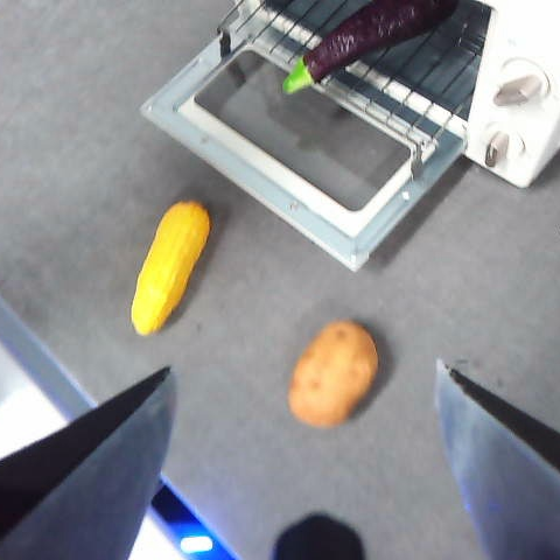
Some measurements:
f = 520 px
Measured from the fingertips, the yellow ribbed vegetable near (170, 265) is 38.2 cm away.
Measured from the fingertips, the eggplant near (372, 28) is 39.8 cm away.
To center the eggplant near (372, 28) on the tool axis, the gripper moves 5.3 cm right and 10.8 cm up.
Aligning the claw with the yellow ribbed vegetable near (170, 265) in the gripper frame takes 13.0 cm left and 9.3 cm down.
